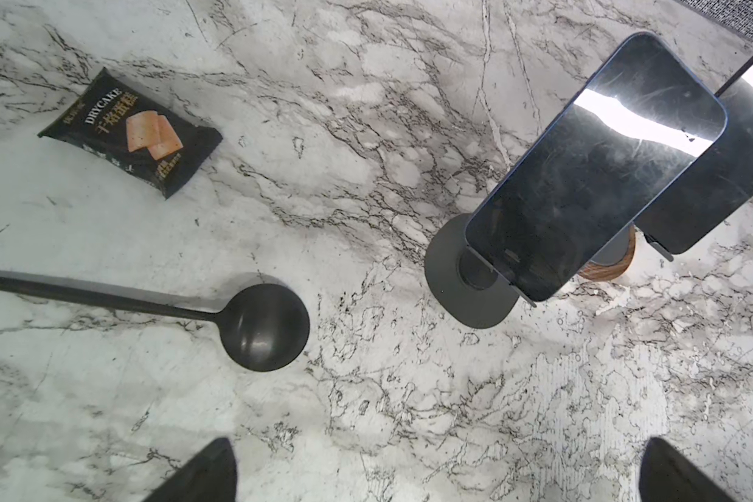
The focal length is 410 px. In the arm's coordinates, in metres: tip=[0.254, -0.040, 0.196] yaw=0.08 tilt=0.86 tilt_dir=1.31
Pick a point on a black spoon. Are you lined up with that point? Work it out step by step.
Black spoon: at (262, 320)
Where the gripper would land if lowered vertically: (326, 406)
Offset right in the image ≈ -0.042 m
Offset up in the image ≈ 0.046 m
Image right, in the arm's axes = (cos(yaw), sin(yaw)) = (cos(0.08), sin(0.08)) = (0.997, 0.080)
Image up, in the arm's axes = (-sin(yaw), cos(yaw)) = (-0.080, 0.997)
Move = offset right · image right + offset up · image up = -0.042 · (0.997, 0.080) + 0.046 · (-0.080, 0.997) = (-0.046, 0.043) m
Goal = tip + move = (0.254, -0.040) + (-0.046, 0.043) = (0.208, 0.003) m
Distance to move = √((-0.046)² + 0.043²) = 0.063 m
Lined up (within 0.02 m)? 0.063 ≥ 0.02, so no
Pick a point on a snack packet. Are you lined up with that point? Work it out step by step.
Snack packet: at (120, 125)
Where the gripper would land if lowered vertically: (326, 406)
Offset right in the image ≈ -0.132 m
Offset up in the image ≈ 0.148 m
Image right, in the arm's axes = (cos(yaw), sin(yaw)) = (cos(0.08), sin(0.08)) = (0.997, 0.080)
Image up, in the arm's axes = (-sin(yaw), cos(yaw)) = (-0.080, 0.997)
Move = offset right · image right + offset up · image up = -0.132 · (0.997, 0.080) + 0.148 · (-0.080, 0.997) = (-0.143, 0.137) m
Goal = tip + move = (0.254, -0.040) + (-0.143, 0.137) = (0.111, 0.097) m
Distance to move = √((-0.143)² + 0.137²) = 0.198 m
Lined up (within 0.02 m)? 0.198 ≥ 0.02, so no
